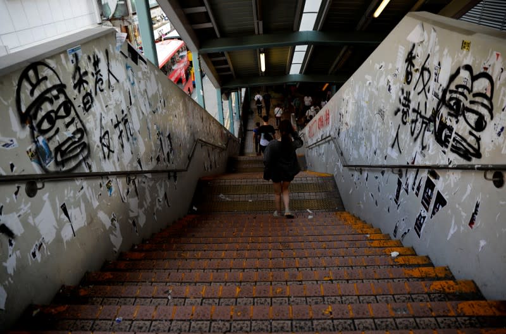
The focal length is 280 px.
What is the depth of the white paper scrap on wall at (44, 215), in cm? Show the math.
Edges: (42, 197), (55, 236)
True span ≈ 27.6 cm
Apparent span = sqrt((55 - 42)^2 + (236 - 197)^2) = 41 px
Distance from the camera = focal length * true span / apparent span = 280 * 27.6 / 41 = 188.5 cm
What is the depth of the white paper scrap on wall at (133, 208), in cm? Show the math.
Edges: (133, 197), (134, 216)
True span ≈ 21.4 cm
Apparent span = sqrt((134 - 133)^2 + (216 - 197)^2) = 19 px
Distance from the camera = focal length * true span / apparent span = 280 * 21.4 / 19 = 315.4 cm
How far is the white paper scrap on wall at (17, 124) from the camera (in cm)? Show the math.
Edges: (9, 107), (28, 135)
True span ≈ 20.3 cm
Apparent span = sqrt((28 - 9)^2 + (135 - 107)^2) = 34 px
Distance from the camera = focal length * true span / apparent span = 280 * 20.3 / 34 = 167.2 cm
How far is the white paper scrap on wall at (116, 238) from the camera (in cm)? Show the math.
Edges: (111, 224), (118, 251)
True span ≈ 27.1 cm
Apparent span = sqrt((118 - 111)^2 + (251 - 224)^2) = 28 px
Distance from the camera = focal length * true span / apparent span = 280 * 27.1 / 28 = 271.0 cm
